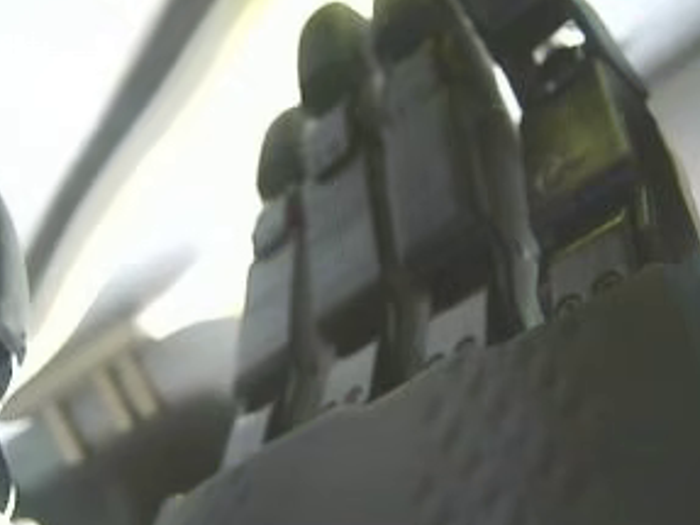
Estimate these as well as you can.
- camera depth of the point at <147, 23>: 220 millimeters
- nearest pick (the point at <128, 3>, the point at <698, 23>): the point at <128, 3>
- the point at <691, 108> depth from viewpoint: 591 millimeters
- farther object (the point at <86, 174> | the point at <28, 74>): the point at <86, 174>
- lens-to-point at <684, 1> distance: 448 millimeters
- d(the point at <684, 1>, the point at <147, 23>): 339 millimeters
